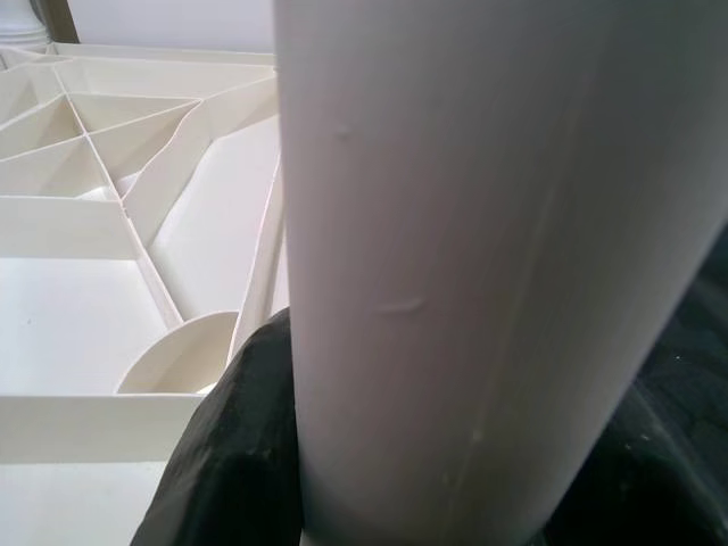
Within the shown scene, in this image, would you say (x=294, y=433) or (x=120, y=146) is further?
(x=120, y=146)

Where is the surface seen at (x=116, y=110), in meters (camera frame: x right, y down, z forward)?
(-0.171, -0.108, 0.320)

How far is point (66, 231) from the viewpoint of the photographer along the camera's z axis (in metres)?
0.207

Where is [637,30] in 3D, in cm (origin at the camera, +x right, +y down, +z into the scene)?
(2.4, -2.1, 4.1)

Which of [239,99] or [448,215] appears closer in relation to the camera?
[448,215]

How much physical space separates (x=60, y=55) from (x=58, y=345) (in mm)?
360

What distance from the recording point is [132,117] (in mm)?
315

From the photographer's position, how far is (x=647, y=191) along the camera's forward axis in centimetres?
4.8

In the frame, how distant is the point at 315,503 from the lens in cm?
6.0

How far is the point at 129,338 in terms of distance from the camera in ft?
0.550

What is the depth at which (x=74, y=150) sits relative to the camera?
266mm

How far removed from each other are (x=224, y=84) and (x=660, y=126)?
0.384 metres

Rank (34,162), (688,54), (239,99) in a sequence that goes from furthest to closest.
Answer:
(239,99)
(34,162)
(688,54)

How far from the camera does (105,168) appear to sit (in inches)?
10.33

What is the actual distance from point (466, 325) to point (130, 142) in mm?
292

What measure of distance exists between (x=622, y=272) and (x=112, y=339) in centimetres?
16.8

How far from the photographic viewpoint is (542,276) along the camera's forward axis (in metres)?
0.052

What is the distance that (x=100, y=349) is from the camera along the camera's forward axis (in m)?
0.162

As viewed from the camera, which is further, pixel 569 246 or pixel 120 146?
pixel 120 146

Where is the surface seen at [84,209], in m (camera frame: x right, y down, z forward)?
(-0.129, -0.026, 0.213)

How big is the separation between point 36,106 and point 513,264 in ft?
1.223

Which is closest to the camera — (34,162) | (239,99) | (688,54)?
(688,54)
